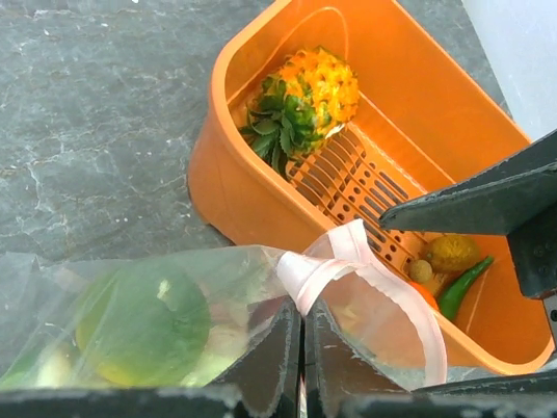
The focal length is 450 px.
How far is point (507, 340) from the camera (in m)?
0.44
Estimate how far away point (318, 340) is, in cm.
10.5
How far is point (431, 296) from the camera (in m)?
0.52
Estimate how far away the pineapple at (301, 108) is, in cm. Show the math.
Real size ≈ 8.4 cm
Edge pixels: (270, 75), (328, 137)
Apparent size = √((328 - 270)² + (137 - 75)²) = 85 px
Distance from the camera = focal length · real size / apparent size = 450 · 8.4 / 85 = 44.5 cm
